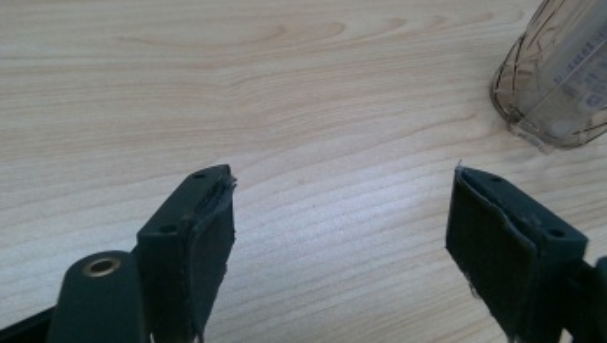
Need depth of the mug at (590,58) from the camera. No need to be exact.
Somewhere near 175mm.
depth of pixel (39,39)
No need to be exact.
Roughly 202mm from the viewpoint.
Has pixel (501,296) got more than 50mm of space between it and the camera?
yes
How far away from the viewer does pixel (21,298) sit? No need to be exact.
About 132mm from the camera.
What's the depth of pixel (450,335) in this frame? No need to be exact.
It's about 151mm away.
What's the distance to pixel (327,198) from the camera position? No need to be exact.
Roughly 177mm from the viewpoint.
